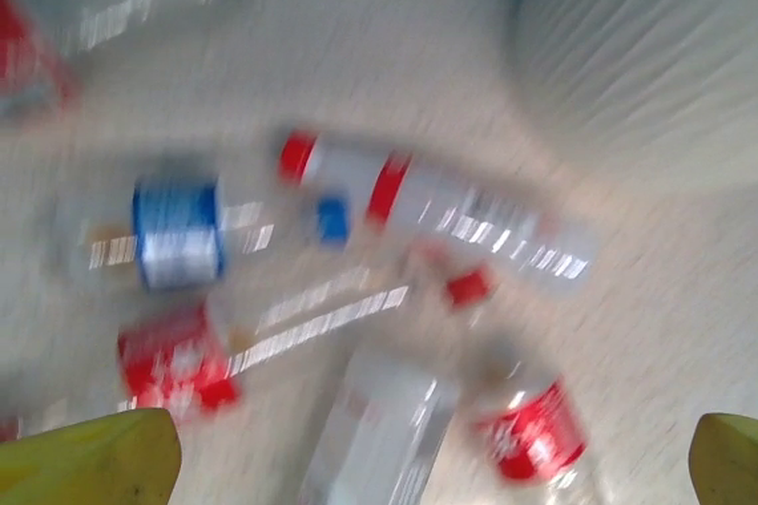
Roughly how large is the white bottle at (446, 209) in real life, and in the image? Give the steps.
Real span: about 20.4 cm
Endpoints: (283, 150), (590, 262)
Span in pixels = sqrt((590 - 283)^2 + (262 - 150)^2) = 327 px
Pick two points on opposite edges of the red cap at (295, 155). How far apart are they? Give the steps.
Real span: about 3.3 cm
Endpoints: (286, 180), (304, 131)
Span in pixels = sqrt((304 - 286)^2 + (180 - 131)^2) = 52 px
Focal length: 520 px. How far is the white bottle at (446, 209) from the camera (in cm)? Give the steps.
Distance from the camera = focal length * real span / span in pixels = 520 * 20.4 / 327 = 32.4 cm
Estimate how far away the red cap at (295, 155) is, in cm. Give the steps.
Distance from the camera = focal length * real span / span in pixels = 520 * 3.3 / 52 = 33.0 cm
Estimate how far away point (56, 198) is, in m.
0.30
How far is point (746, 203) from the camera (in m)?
0.44
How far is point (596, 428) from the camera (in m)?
0.38
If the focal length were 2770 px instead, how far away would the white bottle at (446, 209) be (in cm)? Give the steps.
Distance from the camera = focal length * real span / span in pixels = 2770 * 20.4 / 327 = 172.8 cm
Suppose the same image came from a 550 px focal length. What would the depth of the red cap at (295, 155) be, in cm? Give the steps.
Distance from the camera = focal length * real span / span in pixels = 550 * 3.3 / 52 = 34.9 cm
